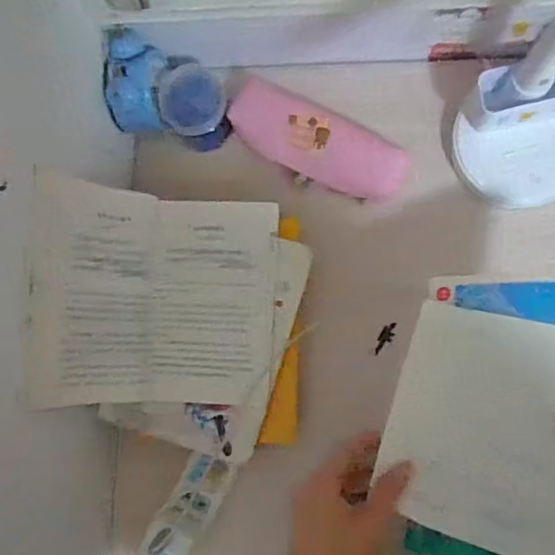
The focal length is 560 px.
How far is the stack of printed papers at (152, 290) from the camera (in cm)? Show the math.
Endpoints: (28, 290), (273, 290)
True size ~ 22.8 cm
Size in pixels = 273 - 28 = 245 px
Depth = focal length * true size / size in pixels = 560 * 22.8 / 245 = 52.1 cm
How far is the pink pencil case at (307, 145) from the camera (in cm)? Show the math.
Endpoints: (230, 103), (402, 184)
True size ~ 20.3 cm
Size in pixels = sqrt((402 - 230)**2 + (184 - 103)**2) = 190 px
Depth = focal length * true size / size in pixels = 560 * 20.3 / 190 = 59.8 cm
